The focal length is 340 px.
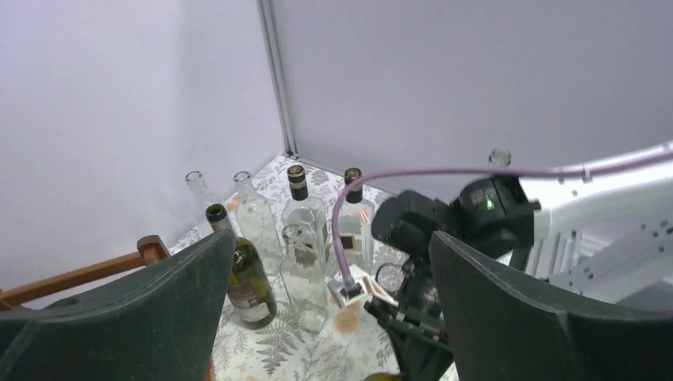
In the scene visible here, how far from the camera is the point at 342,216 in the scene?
23.30 inches

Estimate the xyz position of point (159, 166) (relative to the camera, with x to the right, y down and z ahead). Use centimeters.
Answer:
(-38.9, -6.1, 74.0)

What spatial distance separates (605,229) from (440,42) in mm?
539

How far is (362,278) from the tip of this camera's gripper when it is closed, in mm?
255

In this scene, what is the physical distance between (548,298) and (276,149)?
104.1 centimetres

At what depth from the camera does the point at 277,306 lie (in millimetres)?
674

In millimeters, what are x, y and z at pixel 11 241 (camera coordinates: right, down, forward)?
(-534, 78, 553)

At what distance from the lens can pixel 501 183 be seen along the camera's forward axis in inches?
14.79

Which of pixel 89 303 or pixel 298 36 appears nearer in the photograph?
pixel 89 303

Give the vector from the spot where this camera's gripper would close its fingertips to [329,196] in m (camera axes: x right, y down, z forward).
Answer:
(-0.021, -0.012, 0.774)

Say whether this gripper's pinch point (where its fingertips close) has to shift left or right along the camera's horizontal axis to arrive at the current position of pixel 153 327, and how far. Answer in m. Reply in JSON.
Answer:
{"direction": "left", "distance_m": 0.043}

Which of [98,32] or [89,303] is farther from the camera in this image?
[98,32]

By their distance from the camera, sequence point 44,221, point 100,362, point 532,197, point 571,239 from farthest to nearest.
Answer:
point 571,239 > point 44,221 > point 532,197 > point 100,362

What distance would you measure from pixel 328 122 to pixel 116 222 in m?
0.574

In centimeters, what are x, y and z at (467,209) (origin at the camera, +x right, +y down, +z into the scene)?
(14.6, 1.8, 38.6)

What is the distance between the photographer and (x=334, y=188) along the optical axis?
3.098ft

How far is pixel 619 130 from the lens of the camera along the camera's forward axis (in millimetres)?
611

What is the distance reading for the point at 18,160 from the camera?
1.729 feet

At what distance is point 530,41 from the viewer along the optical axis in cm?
59.8

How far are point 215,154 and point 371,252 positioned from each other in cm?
48.1

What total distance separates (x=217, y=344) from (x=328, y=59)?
2.232ft

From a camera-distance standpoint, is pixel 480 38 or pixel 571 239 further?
pixel 571 239

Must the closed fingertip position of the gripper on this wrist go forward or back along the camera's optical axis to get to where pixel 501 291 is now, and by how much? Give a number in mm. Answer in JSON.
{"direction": "back", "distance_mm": 63}

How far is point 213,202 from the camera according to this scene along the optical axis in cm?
64.4

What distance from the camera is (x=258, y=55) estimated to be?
2.895 ft

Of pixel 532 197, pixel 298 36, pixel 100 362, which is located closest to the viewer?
pixel 100 362

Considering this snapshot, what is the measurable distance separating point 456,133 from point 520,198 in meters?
0.456
